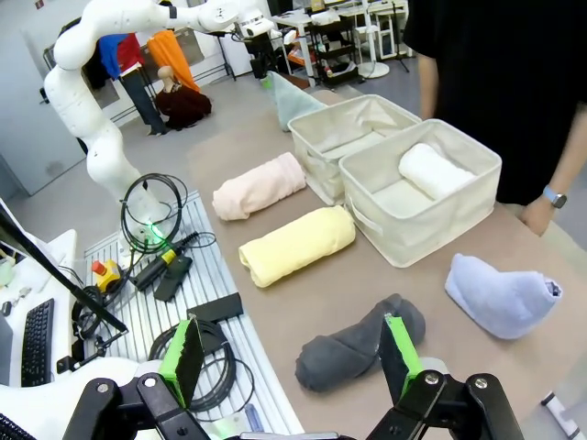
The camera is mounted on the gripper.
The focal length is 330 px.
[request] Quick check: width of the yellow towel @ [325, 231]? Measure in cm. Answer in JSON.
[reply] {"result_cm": 8.9}
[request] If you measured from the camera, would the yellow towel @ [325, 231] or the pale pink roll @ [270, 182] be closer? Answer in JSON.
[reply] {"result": "yellow towel"}
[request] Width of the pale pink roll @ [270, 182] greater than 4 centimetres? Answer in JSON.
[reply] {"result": true}
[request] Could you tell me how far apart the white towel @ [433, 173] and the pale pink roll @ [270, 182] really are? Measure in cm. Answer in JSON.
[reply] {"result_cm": 37.4}
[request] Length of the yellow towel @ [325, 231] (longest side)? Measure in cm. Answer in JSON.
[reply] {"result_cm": 22.1}
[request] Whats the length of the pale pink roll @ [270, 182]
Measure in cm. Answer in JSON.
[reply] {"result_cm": 23.0}
